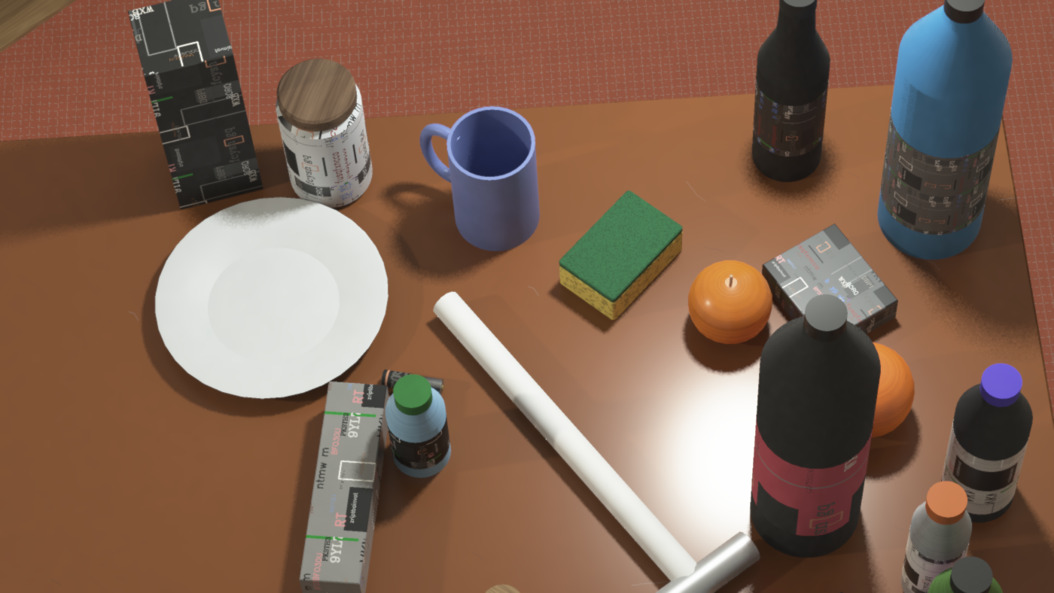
The plate at <271, 297> is how far from the camera? Measure in m. Just the number.
=> 2.3
Estimate the camera's range to the mug at <489, 153>. Measure in m. Just the number.
=> 2.3
Straight-line distance, the bottle at <790, 95> to the plate at <271, 297>? Measure in m. Just the number.
=> 0.5
Please estimate how far point <895, 183> lies from the mug at <489, 153>. Measure in m. Just the number.
=> 0.3
Camera distance of the bottle at <790, 95>? Measure in m. Just the number.
=> 2.3
camera to the jar at <324, 132> distance pls
Measure in m. Just the number.
=> 2.3
Estimate how far the jar at <324, 132> lies from point <205, 306> in the physical scene. Measure in m. Just the number.
=> 0.2
Point <236, 285> and point <799, 396>: which one is nearer to the camera?
=> point <799, 396>
